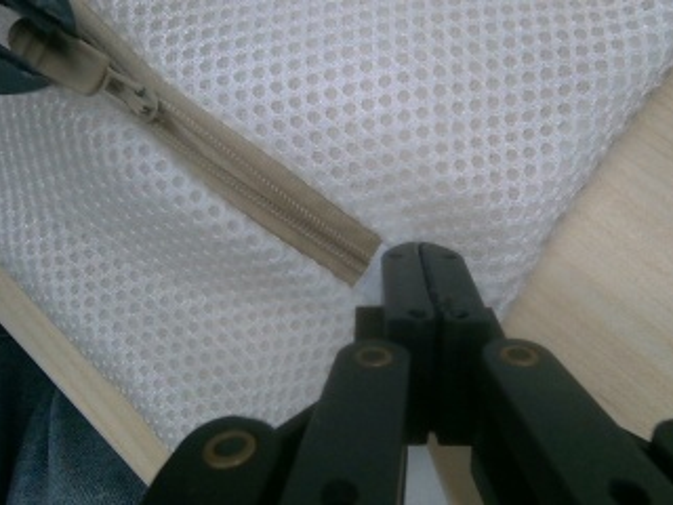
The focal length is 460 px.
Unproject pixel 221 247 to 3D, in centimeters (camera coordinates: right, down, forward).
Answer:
(-2.8, -0.1, 11.5)

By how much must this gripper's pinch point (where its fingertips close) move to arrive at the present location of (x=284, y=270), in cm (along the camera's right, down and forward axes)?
(-3.1, -0.4, 0.1)

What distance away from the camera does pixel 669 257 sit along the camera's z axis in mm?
96

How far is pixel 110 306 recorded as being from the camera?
0.12 m

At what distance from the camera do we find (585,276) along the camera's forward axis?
100 mm

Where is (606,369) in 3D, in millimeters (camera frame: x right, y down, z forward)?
(61, 27, 98)

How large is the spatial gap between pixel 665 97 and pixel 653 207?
0.083ft

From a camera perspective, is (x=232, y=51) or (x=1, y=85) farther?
(x=232, y=51)

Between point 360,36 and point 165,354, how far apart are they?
9.3 centimetres

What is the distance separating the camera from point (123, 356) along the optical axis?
4.71 inches

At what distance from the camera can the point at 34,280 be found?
127mm

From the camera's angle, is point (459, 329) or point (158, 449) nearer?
point (459, 329)

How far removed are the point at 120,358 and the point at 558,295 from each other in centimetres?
10.9

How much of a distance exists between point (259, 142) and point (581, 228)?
7.9 cm

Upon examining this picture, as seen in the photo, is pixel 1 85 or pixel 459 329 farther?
pixel 1 85

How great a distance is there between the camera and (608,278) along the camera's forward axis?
0.10 metres

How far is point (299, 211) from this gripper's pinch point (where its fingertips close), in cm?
3.3

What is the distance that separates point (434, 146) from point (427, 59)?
2.2 centimetres

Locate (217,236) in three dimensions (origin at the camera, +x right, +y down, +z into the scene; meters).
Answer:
(-0.029, -0.004, 0.115)

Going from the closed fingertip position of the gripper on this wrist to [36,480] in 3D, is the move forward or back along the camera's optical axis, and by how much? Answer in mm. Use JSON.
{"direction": "forward", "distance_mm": 76}

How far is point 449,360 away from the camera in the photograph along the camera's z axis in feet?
0.21

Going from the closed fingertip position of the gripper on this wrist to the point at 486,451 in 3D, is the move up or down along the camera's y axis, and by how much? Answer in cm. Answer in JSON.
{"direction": "down", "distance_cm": 1.9}

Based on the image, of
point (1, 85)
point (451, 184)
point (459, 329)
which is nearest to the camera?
point (459, 329)

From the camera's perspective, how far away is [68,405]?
20.1cm

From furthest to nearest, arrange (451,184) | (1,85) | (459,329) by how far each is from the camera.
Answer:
(451,184)
(1,85)
(459,329)

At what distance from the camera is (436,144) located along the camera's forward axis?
4.15 inches

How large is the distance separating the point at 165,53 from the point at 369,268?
0.07 m
